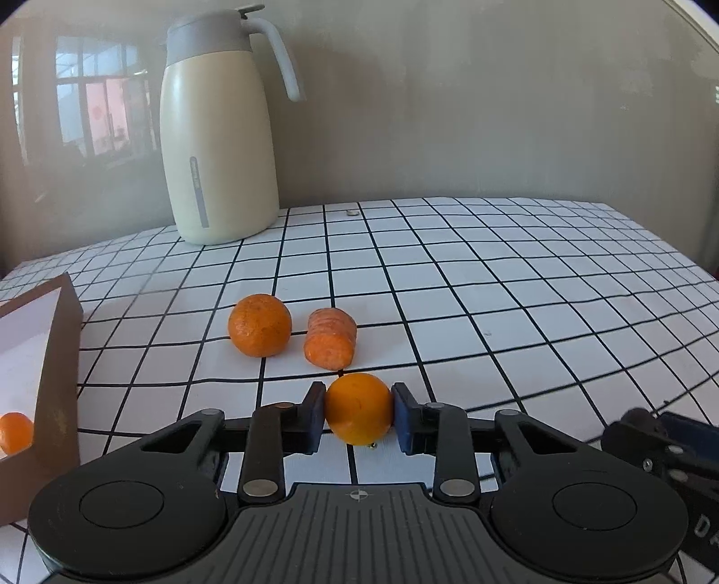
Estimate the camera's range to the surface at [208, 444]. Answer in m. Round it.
0.08 m from the camera.
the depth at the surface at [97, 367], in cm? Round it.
It's roughly 19 cm from the lens.
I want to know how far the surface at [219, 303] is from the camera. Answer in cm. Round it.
Roughly 25 cm.
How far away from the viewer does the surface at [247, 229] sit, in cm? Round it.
That's 35 cm.
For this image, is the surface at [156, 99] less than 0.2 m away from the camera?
No.
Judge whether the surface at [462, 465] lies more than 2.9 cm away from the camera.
Yes.
